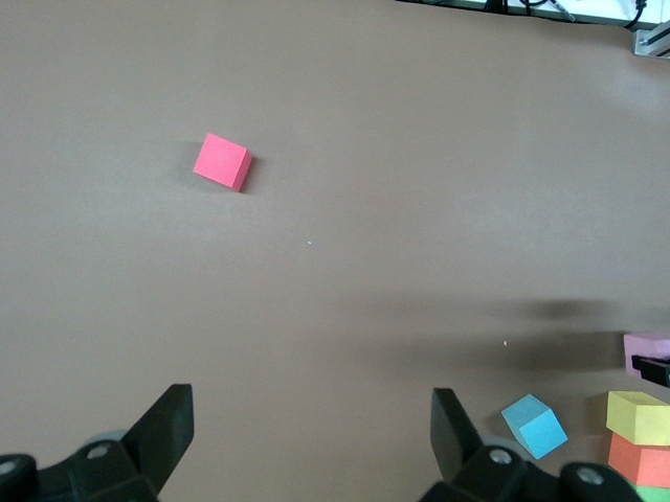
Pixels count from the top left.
1. how far between the light blue block located at x=534, y=425 and the orange block located at x=639, y=460
I need it in cm.
Approx. 18.8 centimeters.
2. what depth is the orange block located at x=639, y=460 at
I need it in cm.
Approx. 63.6 centimeters.
3. Judging from the image, how far is the yellow block located at x=639, y=415 from point x=22, y=375? I need it in cm.
Approx. 95.8 centimeters.
4. What distance separates the light blue block located at x=534, y=425 from the camera? I need it in cm.
Approx. 61.4 centimeters.
5. How far does point x=162, y=122 sit from point x=615, y=105? I need it in cm.
Approx. 73.6 centimeters.
6. need distance point x=609, y=288 to point x=451, y=333
I need it in cm.
Approx. 28.4 centimeters.
7. Give me the direct distance from point x=233, y=465 to point x=72, y=288. I need it in cm.
Approx. 37.7 centimeters.
8. Range to the yellow block located at x=639, y=415? I need it in cm.
Approx. 62.9 centimeters.
